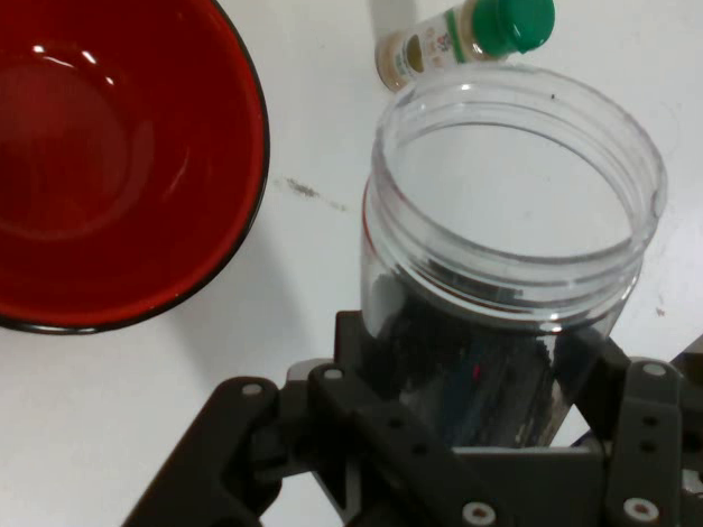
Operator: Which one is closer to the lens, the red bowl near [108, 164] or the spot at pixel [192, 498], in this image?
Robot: The spot at pixel [192, 498]
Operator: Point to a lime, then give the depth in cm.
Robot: No lime in this image
